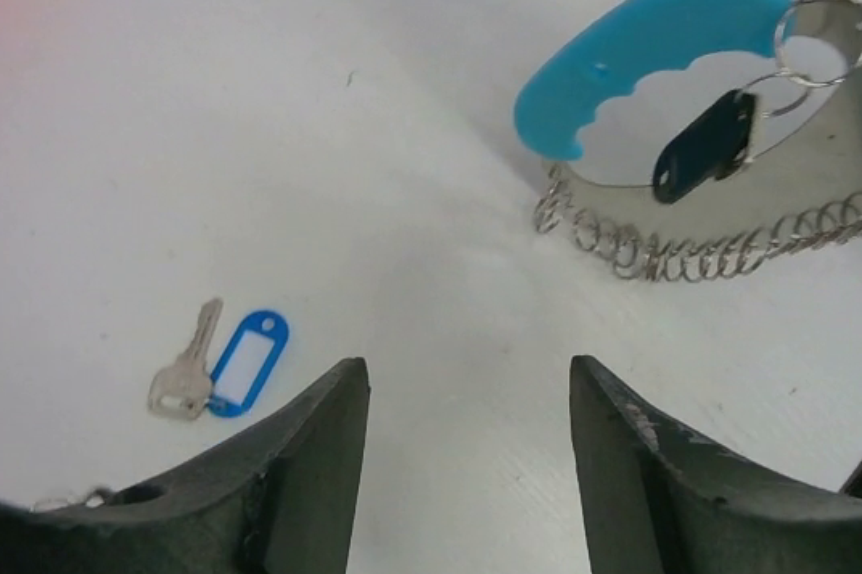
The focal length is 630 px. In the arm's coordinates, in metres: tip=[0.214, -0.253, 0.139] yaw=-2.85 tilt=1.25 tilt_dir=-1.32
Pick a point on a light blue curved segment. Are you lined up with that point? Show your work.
Light blue curved segment: pixel (700, 12)
Going straight down, the gripper lands at: (426, 439)
Offset right in the picture ≈ 0.057 m
Offset up in the picture ≈ 0.090 m
Picture right, in the arm's axes = (cos(yaw), sin(yaw)) = (cos(-2.85), sin(-2.85)) = (-0.958, -0.287)
Picture up, in the arm's axes = (-sin(yaw), cos(yaw)) = (0.287, -0.958)
Move = offset right × picture right + offset up × picture up = 0.057 × (-0.958, -0.287) + 0.090 × (0.287, -0.958) = (-0.029, -0.103) m
New position = tip + move = (0.214, -0.253) + (-0.029, -0.103) = (0.185, -0.356) m
Distance to move = √((-0.029)² + (-0.103)²) = 0.107 m
Lined up (within 0.02 m)? 0.107 ≥ 0.02, so no
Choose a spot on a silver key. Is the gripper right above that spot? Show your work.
Silver key: pixel (182, 386)
Going straight down, the gripper lands at: (426, 439)
Offset right in the picture ≈ -0.101 m
Offset up in the picture ≈ 0.020 m
Picture right, in the arm's axes = (cos(yaw), sin(yaw)) = (cos(-2.85), sin(-2.85)) = (-0.958, -0.287)
Picture up, in the arm's axes = (-sin(yaw), cos(yaw)) = (0.287, -0.958)
Move = offset right × picture right + offset up × picture up = -0.101 × (-0.958, -0.287) + 0.020 × (0.287, -0.958) = (0.102, 0.010) m
New position = tip + move = (0.214, -0.253) + (0.102, 0.010) = (0.316, -0.243) m
Distance to move = √(0.102² + 0.010²) = 0.102 m
Lined up (within 0.02 m)? 0.102 ≥ 0.02, so no
